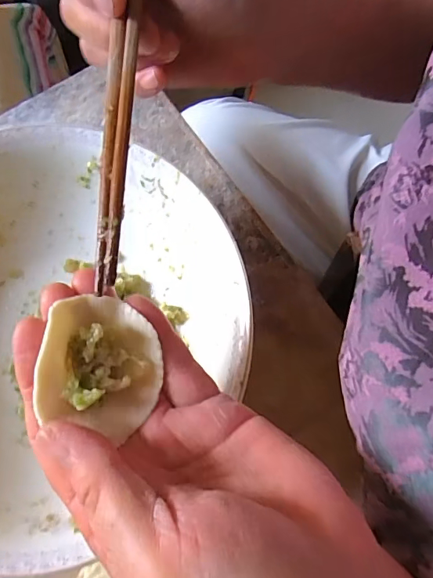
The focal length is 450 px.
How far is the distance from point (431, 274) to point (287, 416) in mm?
127

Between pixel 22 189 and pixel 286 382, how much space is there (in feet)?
0.672

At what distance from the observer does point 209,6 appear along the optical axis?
0.183m

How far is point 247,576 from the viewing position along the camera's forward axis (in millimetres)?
129

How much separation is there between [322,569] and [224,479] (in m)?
0.040

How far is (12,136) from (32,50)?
0.346 metres

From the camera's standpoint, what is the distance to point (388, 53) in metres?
0.253

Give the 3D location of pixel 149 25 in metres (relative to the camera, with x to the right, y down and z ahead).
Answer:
(-0.028, -0.112, 0.176)

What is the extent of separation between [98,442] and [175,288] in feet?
0.440

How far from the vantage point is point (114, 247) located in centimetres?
15.7

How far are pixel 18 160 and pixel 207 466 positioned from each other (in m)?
0.200

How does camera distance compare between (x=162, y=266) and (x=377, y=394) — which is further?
(x=162, y=266)

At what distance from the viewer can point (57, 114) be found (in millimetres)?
325

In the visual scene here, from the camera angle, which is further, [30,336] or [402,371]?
[402,371]

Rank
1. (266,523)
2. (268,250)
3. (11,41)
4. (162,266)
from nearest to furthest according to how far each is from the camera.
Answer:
(266,523) < (162,266) < (268,250) < (11,41)

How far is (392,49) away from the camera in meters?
0.251

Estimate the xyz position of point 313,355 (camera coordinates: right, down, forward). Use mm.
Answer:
(57, 39, 290)

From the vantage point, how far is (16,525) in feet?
0.700

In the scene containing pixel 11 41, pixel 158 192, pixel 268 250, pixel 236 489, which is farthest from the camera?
pixel 11 41

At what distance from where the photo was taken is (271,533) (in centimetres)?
14.1

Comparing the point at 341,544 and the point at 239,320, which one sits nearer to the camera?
the point at 341,544

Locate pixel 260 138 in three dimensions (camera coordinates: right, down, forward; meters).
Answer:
(0.041, -0.149, 0.433)

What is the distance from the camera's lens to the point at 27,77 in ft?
1.529
